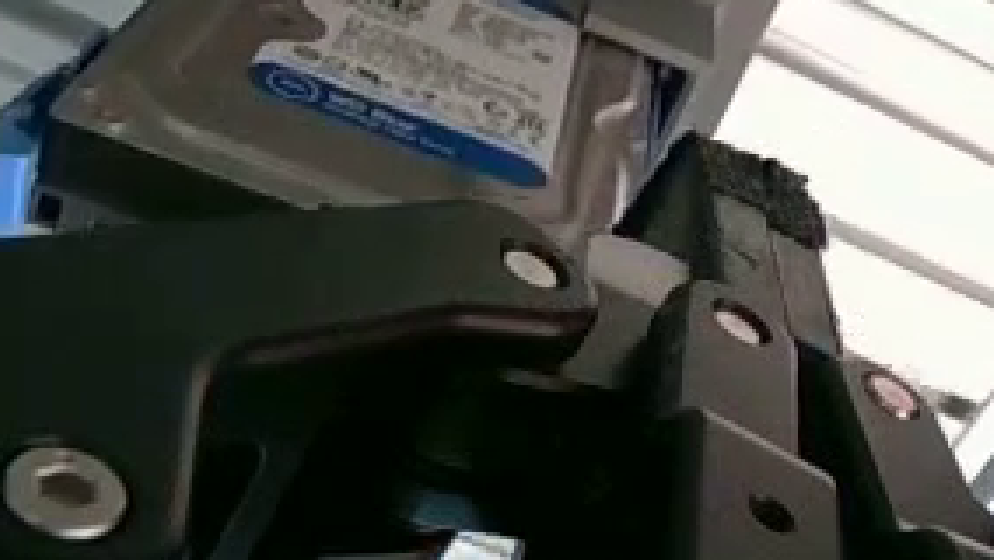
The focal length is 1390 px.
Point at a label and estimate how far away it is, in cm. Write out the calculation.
Location: (442, 54)
Opposite edges: (303, 1), (565, 101)
Size in pixels = √((565 − 303)² + (101 − 1)²) = 280 px
Actual size ≈ 5.8 cm
Depth = focal length × actual size ÷ size in pixels = 1390 × 5.8 ÷ 280 = 28.8 cm
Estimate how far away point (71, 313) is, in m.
0.086
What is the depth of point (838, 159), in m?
0.390
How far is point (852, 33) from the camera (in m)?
0.370
